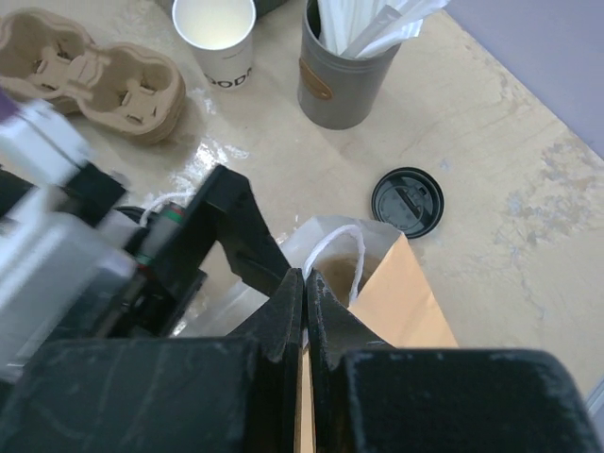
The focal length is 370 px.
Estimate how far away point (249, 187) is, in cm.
18.1
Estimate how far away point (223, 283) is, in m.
0.462
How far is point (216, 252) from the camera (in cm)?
46.7
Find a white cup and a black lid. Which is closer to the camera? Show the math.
White cup: at (217, 27), depth ≈ 42.2 cm
Black lid: at (408, 200), depth ≈ 48.7 cm
Depths: 42.2 < 48.7
Closer: white cup
